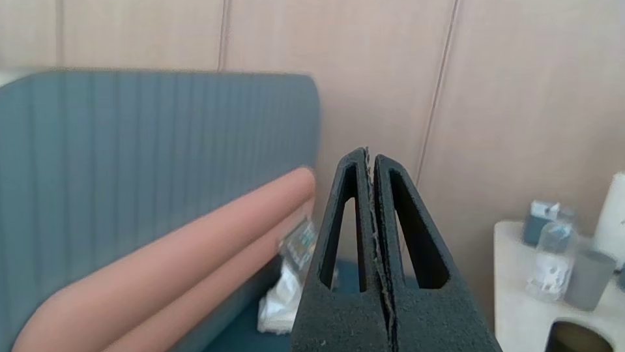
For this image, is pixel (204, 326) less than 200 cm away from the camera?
yes

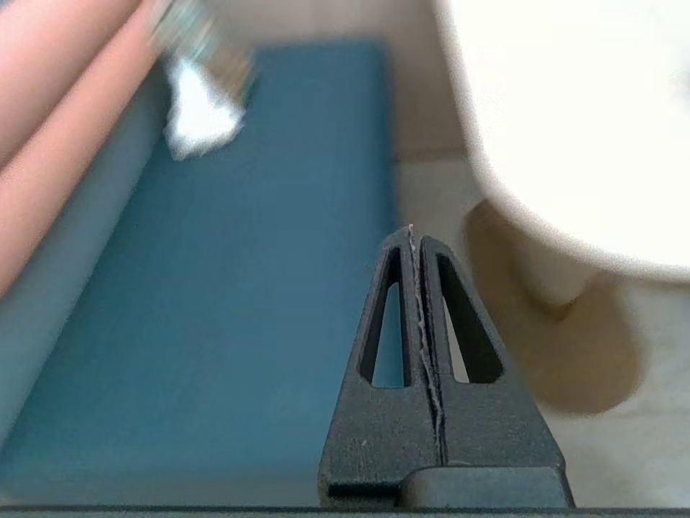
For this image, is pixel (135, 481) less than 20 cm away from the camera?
no

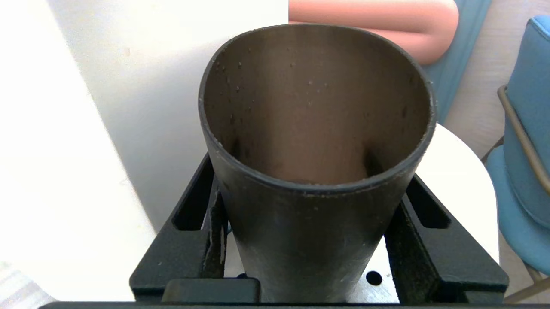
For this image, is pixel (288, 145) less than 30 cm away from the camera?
yes

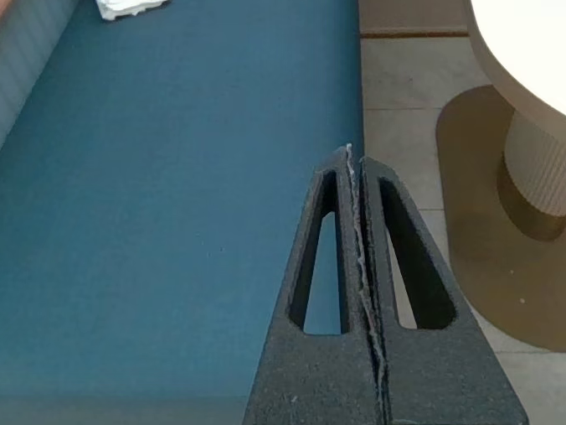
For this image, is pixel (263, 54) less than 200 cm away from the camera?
yes

